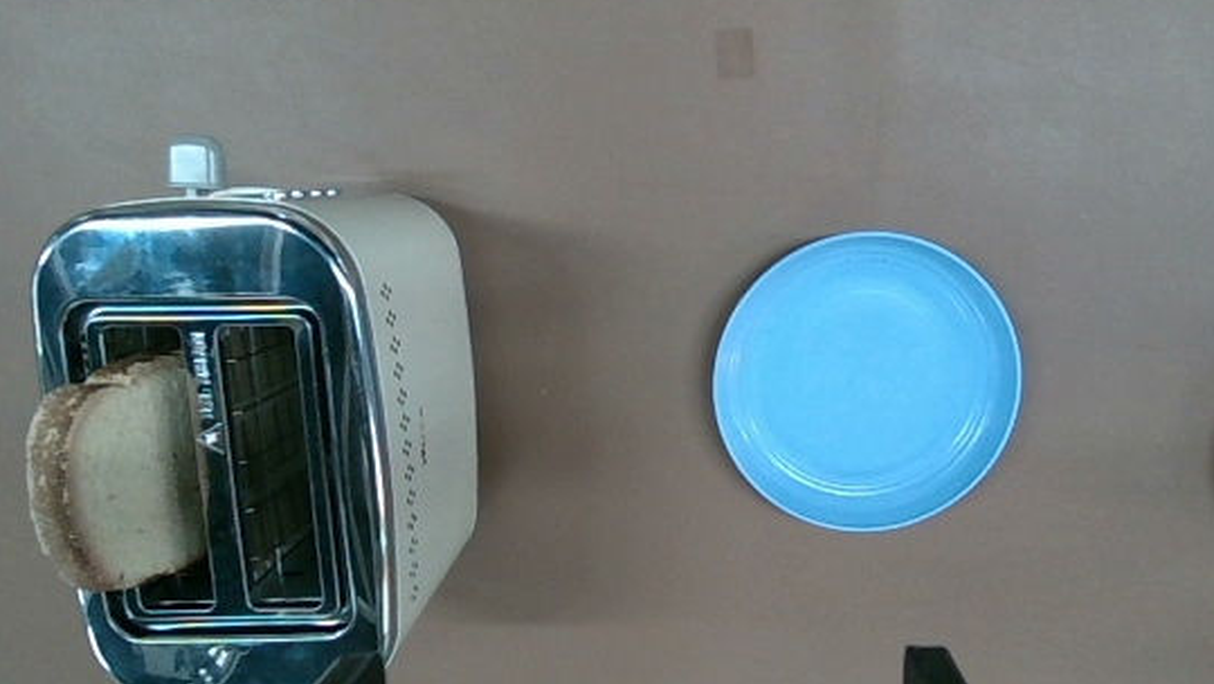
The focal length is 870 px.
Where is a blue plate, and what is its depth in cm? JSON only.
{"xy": [866, 370], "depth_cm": 57.7}
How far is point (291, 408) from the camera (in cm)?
44.0
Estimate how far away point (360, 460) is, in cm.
40.6
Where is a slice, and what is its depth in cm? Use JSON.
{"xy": [111, 451], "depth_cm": 37.5}
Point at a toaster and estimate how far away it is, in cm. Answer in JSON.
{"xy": [311, 309], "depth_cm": 38.9}
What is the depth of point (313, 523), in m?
0.45
